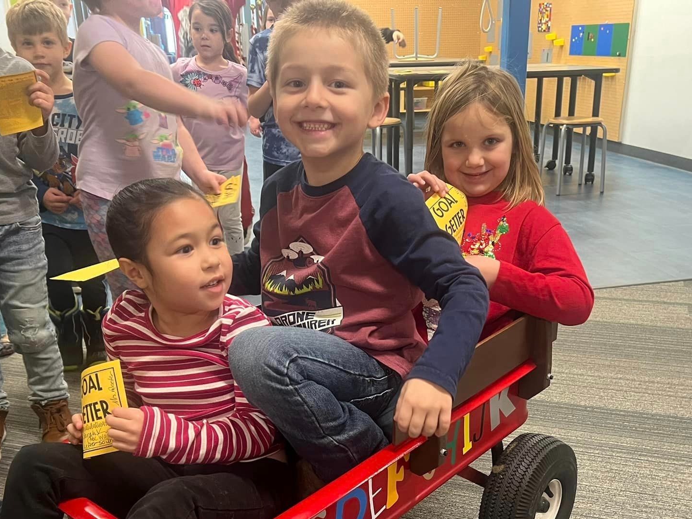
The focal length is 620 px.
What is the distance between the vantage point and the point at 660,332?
2.51 metres

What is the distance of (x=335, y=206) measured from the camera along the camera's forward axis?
1.12m

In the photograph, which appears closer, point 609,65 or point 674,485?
point 674,485

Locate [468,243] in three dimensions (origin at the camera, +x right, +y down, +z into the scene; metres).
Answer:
(0.29, -0.04, 1.48)

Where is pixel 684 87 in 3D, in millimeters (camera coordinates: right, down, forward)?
(3018, -1529, 5475)

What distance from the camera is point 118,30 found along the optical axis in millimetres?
1513

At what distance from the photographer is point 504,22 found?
2.29m

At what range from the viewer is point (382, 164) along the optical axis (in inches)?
44.9

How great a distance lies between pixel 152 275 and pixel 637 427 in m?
1.57

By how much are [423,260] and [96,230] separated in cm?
106

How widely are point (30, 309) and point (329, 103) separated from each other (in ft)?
3.80

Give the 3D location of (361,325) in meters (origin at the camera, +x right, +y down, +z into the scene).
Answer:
(0.03, 0.12, 1.10)

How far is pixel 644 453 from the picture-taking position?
1772 mm

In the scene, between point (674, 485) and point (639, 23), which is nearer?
point (674, 485)

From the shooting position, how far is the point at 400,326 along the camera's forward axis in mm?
1122

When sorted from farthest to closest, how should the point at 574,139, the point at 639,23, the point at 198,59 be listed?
the point at 574,139, the point at 639,23, the point at 198,59

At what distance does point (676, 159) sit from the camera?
5.67 m

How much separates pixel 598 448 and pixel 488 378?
888mm

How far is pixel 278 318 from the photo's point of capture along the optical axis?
121 cm

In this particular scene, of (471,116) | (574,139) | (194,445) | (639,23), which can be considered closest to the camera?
(194,445)

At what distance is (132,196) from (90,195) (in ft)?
2.19

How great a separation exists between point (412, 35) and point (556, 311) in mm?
2327

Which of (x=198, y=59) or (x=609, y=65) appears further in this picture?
(x=609, y=65)
